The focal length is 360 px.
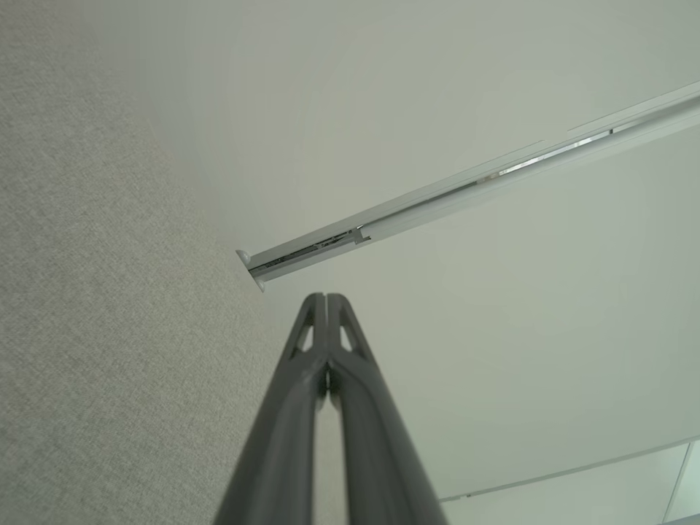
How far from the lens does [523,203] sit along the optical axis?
2.513 feet

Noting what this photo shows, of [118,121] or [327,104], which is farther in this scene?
[327,104]

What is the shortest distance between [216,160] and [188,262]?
17.47 inches

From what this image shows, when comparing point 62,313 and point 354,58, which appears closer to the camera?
point 62,313

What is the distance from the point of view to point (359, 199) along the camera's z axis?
74.6cm

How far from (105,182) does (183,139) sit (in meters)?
0.48

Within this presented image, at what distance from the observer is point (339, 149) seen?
695mm

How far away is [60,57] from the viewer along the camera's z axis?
10.06 inches

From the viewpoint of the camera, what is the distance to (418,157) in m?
0.71

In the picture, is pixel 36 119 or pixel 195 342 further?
pixel 195 342

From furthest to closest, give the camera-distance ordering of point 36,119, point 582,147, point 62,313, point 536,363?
1. point 536,363
2. point 582,147
3. point 36,119
4. point 62,313

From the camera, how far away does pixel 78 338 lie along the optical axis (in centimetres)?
17.7

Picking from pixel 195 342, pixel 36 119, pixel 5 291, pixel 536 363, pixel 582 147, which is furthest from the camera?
pixel 536 363

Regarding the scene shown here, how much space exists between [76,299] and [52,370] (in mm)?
41

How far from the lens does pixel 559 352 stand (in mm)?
961

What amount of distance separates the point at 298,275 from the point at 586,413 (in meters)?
0.99

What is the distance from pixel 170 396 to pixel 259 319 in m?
0.19

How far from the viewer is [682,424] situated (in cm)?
113.6

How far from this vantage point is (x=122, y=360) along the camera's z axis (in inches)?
7.78

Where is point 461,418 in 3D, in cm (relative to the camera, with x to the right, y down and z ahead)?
(33.6, 46.7, 105.9)

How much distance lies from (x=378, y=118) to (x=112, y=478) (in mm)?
653

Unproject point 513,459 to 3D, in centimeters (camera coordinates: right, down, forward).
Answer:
(54.8, 65.6, 117.1)

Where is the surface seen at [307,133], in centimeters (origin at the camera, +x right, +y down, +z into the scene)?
(-7.9, -24.1, 67.7)
